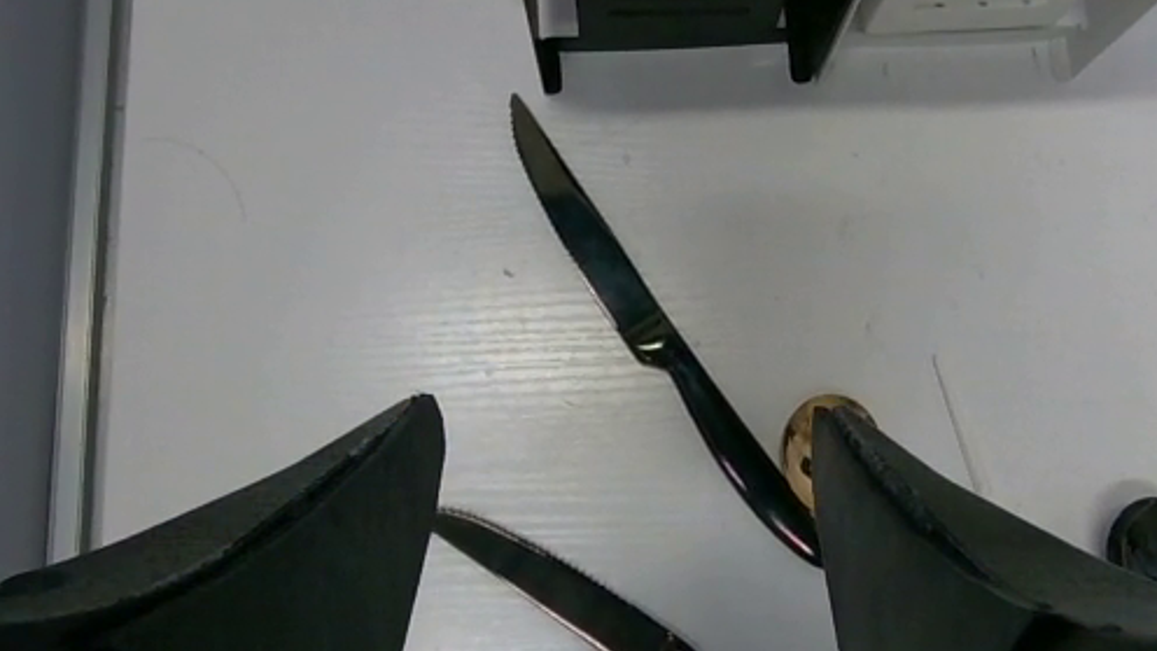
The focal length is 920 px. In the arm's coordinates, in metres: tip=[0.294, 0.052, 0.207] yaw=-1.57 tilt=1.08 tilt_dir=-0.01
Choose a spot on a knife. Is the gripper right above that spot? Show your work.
Knife: pixel (619, 288)
Spot straight below the gripper: (634, 464)
Error right in the image ≈ -0.007 m
Error up in the image ≈ 0.066 m
Image right, in the arm's axes = (cos(yaw), sin(yaw)) = (cos(-1.57), sin(-1.57)) = (0.001, -1.000)
Image up, in the arm's axes = (-sin(yaw), cos(yaw)) = (1.000, 0.001)
Move = error right · image right + error up · image up = -0.007 · (0.001, -1.000) + 0.066 · (1.000, 0.001) = (0.066, 0.007) m
New position = tip + move = (0.294, 0.052) + (0.066, 0.007) = (0.360, 0.059) m
Length of the move = √(0.066² + 0.007²) = 0.066 m
Lined up (within 0.02 m)? 0.066 ≥ 0.02, so no
